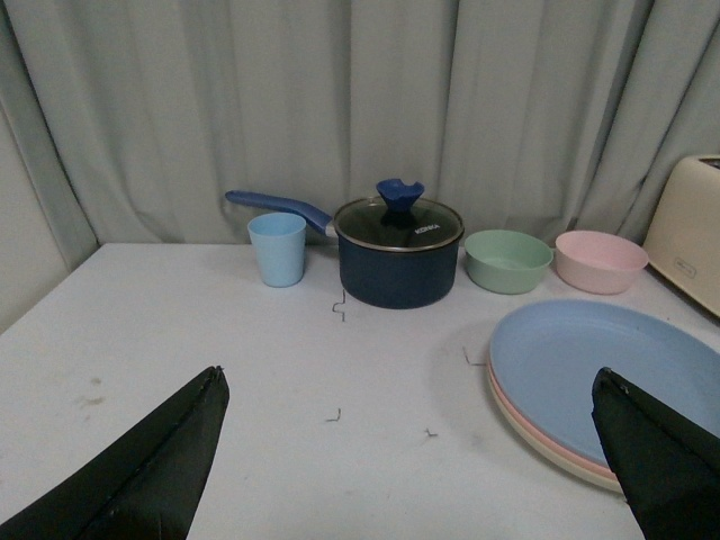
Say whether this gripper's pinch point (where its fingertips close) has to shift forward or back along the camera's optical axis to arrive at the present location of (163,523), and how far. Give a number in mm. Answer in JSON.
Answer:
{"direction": "back", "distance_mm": 26}

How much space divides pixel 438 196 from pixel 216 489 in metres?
0.47

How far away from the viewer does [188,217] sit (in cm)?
68.4

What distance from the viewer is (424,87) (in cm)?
56.9

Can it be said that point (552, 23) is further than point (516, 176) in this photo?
No

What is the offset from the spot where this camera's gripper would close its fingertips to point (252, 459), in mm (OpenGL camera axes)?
(-101, -136, -281)

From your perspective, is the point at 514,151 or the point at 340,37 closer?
the point at 340,37

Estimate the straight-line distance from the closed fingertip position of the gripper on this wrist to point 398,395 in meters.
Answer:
0.36

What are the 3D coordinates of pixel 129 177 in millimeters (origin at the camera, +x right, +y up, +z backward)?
(-335, 144, -650)

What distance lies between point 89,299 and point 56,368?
0.436 ft

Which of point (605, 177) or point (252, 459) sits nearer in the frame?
point (252, 459)

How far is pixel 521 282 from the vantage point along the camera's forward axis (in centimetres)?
59.0

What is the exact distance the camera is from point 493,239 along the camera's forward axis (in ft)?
2.20

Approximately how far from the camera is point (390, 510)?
1.127 feet

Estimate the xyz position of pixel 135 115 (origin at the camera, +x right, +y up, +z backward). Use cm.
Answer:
(-29.9, 21.5, -59.4)

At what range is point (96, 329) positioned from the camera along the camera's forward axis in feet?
1.78

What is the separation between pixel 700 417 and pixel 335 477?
1.080 feet

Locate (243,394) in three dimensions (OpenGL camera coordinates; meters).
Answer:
(-0.116, -0.118, -0.447)

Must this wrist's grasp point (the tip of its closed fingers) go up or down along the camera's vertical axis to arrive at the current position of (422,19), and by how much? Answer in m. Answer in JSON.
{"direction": "up", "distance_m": 0.323}

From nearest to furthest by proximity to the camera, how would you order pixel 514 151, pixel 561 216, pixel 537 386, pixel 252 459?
pixel 252 459 < pixel 537 386 < pixel 514 151 < pixel 561 216

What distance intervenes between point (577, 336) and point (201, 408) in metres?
0.49

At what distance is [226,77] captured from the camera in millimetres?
571

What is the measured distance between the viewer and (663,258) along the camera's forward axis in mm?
623

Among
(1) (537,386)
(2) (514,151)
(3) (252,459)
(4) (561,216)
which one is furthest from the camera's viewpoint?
(4) (561,216)

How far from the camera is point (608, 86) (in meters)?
0.56

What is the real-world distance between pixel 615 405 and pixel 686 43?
0.63m

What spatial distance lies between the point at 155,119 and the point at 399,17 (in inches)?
13.25
